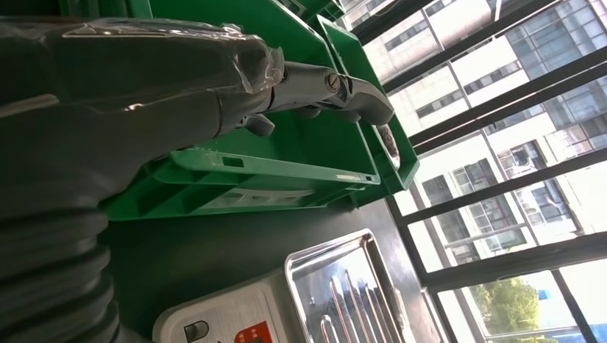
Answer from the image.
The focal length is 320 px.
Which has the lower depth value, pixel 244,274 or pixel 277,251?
Pixel 244,274.
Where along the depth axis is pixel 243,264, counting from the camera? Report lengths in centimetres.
35.5 cm.
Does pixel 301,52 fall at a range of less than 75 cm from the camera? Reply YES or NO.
YES.
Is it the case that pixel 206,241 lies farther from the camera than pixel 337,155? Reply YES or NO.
NO.
